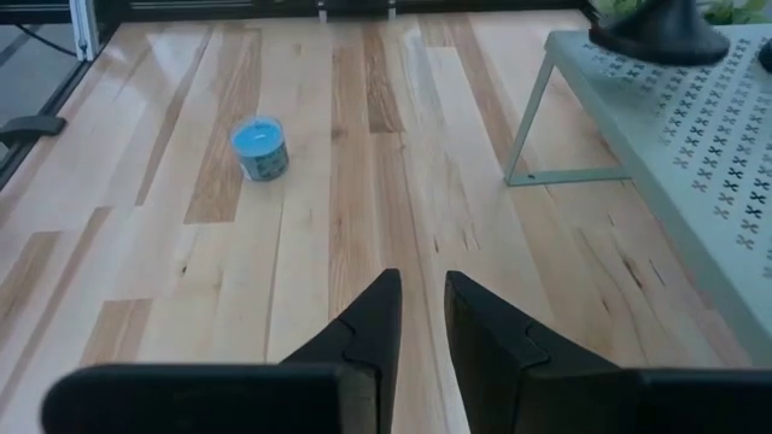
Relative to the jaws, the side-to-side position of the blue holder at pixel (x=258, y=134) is 13.4 cm to the left.
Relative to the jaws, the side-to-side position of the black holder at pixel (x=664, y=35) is 14.4 cm to the right.
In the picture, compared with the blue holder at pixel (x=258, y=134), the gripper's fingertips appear lower.
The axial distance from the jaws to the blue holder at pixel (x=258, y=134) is 28.5 cm.
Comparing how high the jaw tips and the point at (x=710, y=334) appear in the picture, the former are higher.
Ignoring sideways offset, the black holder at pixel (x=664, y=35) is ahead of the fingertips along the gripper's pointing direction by 14.5 cm.
